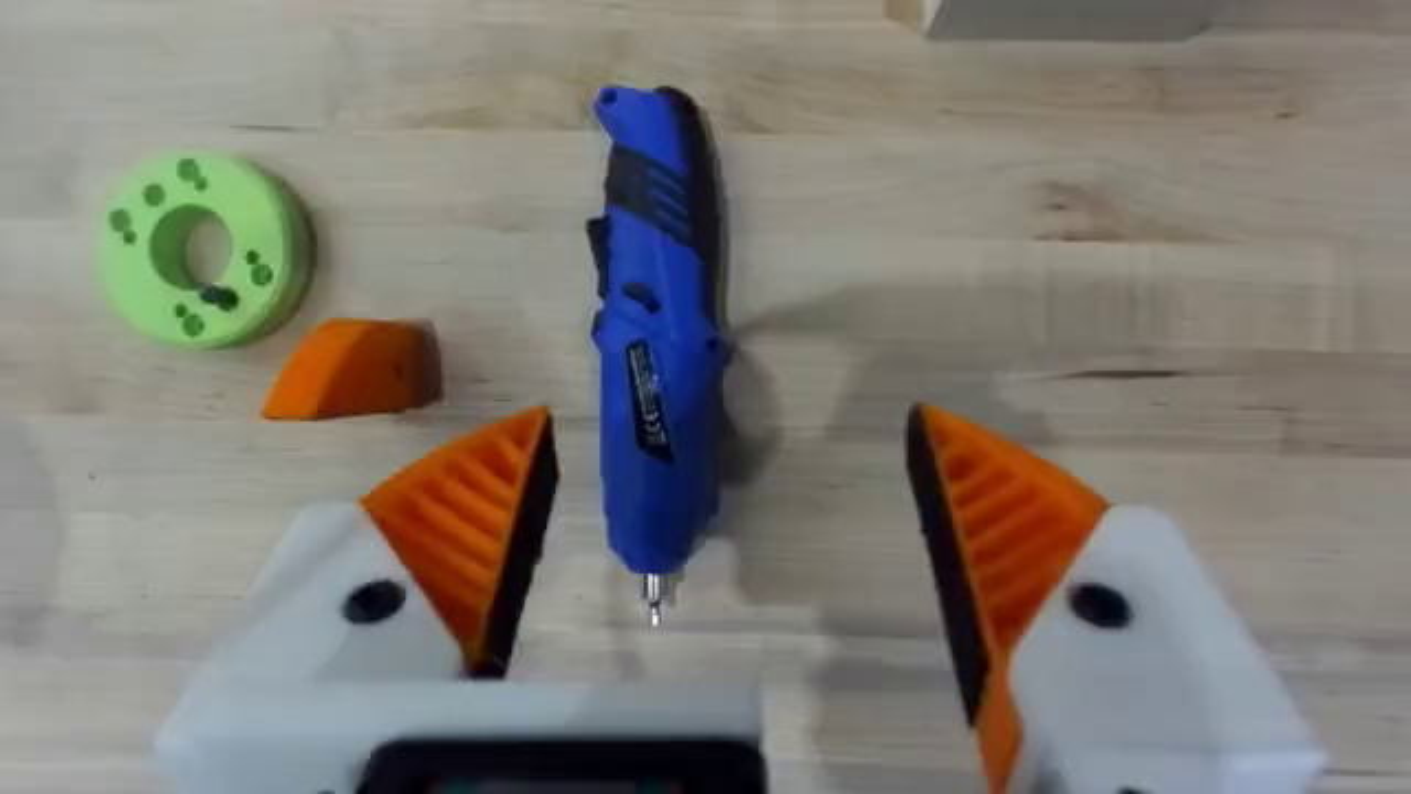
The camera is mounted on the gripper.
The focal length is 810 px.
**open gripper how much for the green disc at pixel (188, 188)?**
around 8.8 cm

